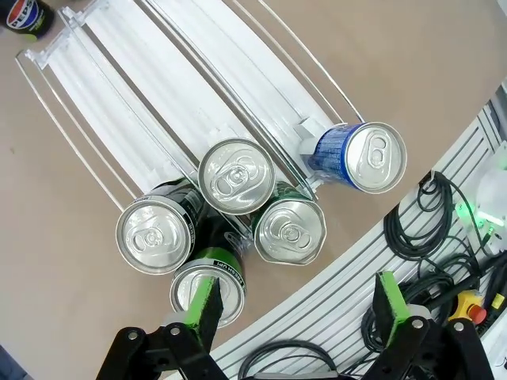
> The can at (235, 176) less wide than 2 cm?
no
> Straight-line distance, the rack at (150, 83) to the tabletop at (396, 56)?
31.0 cm
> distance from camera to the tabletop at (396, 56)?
31.5 cm
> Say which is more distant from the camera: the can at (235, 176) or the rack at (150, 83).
the rack
